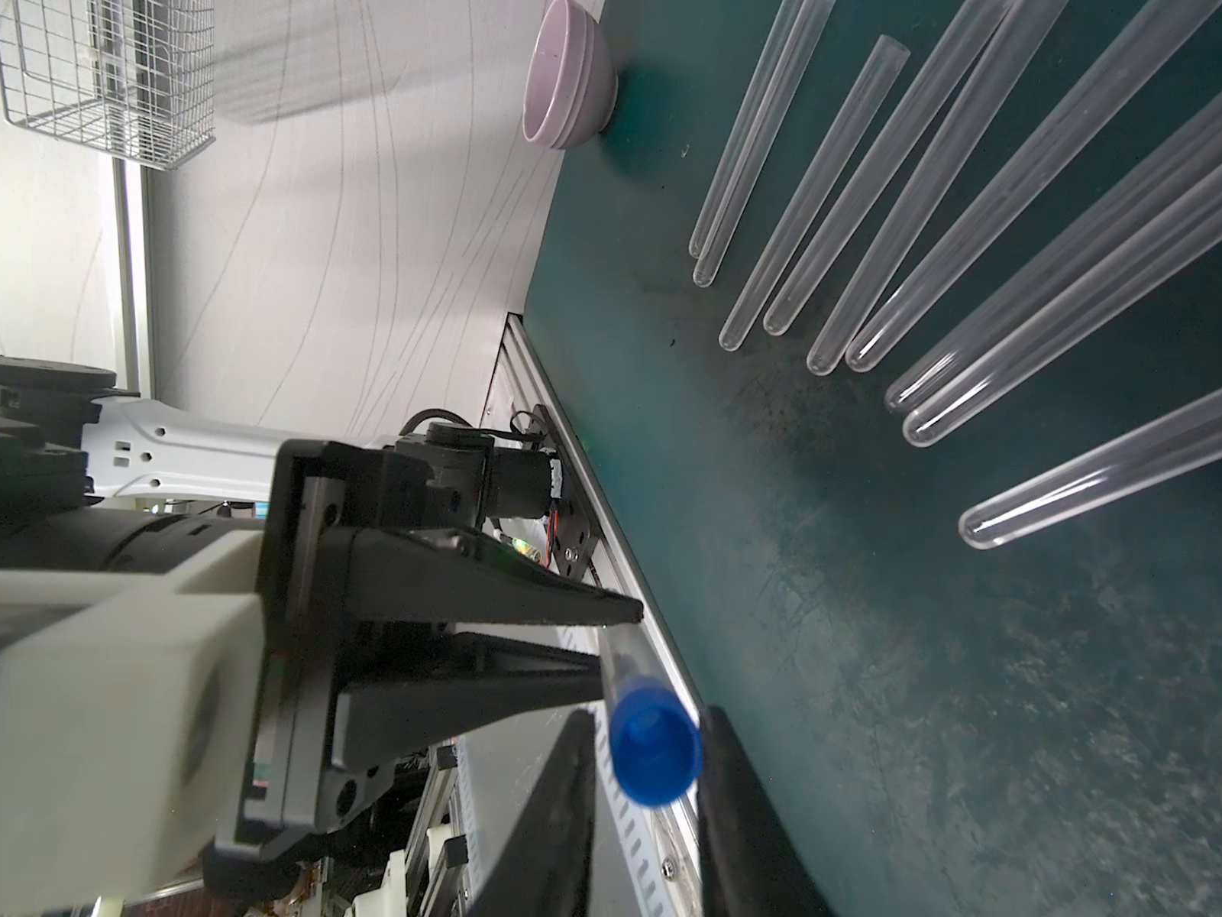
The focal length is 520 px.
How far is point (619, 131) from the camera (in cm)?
48.2
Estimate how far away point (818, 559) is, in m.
0.24
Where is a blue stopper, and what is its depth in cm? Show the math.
Pixel: (652, 730)
Edges: (609, 742), (700, 742)
Span in pixels = 700 - 609 = 91 px
Actual span ~ 1.5 cm
Depth = focal length * actual span / span in pixels = 520 * 1.5 / 91 = 8.6 cm
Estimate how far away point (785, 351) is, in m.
0.28
